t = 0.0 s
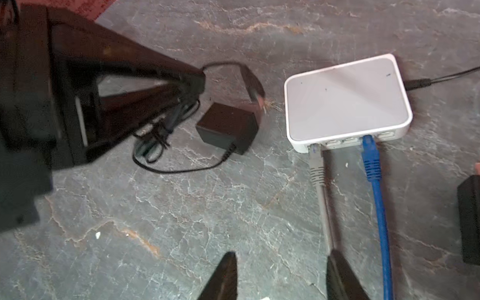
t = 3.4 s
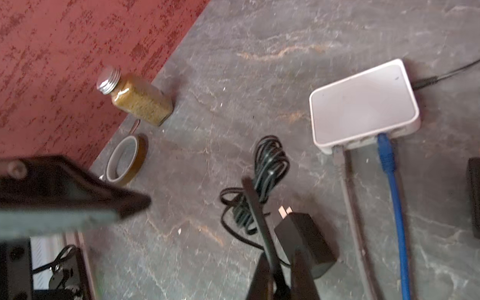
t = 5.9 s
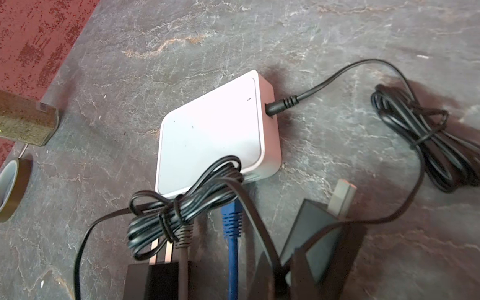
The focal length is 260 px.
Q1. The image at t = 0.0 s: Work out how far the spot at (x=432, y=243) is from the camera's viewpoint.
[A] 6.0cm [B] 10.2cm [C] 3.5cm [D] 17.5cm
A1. [D]

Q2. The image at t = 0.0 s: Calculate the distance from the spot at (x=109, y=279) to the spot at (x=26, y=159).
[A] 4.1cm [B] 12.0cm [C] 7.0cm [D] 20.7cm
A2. [D]

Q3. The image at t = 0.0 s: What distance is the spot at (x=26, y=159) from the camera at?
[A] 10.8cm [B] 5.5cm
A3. [A]

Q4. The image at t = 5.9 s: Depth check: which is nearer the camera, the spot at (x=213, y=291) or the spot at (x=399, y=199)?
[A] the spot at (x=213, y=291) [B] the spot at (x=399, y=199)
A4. [B]

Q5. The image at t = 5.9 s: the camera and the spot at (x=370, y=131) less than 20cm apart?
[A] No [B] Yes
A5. [B]

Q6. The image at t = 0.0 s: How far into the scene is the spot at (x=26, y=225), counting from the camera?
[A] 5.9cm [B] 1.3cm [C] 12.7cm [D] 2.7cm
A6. [C]

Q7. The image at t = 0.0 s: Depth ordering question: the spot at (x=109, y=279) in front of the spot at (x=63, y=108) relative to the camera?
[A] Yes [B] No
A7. [B]

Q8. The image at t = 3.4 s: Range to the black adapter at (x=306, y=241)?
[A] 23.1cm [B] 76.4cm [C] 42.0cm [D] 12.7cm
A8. [A]

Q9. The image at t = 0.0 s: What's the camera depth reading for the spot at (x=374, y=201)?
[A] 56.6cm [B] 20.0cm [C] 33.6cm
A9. [B]

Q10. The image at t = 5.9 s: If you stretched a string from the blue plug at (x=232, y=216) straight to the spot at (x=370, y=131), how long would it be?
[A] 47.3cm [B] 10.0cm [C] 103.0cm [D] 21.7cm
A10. [B]

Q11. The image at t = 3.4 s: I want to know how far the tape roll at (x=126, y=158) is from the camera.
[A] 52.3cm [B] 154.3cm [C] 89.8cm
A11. [A]

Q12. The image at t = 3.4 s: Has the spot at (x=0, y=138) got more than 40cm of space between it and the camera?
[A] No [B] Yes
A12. [B]

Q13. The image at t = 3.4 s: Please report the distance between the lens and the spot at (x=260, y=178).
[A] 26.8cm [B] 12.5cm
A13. [B]

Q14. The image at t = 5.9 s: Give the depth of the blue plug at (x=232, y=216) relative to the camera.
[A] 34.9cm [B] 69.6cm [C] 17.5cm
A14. [C]

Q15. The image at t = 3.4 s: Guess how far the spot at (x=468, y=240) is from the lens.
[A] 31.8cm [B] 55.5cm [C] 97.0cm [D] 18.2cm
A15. [D]

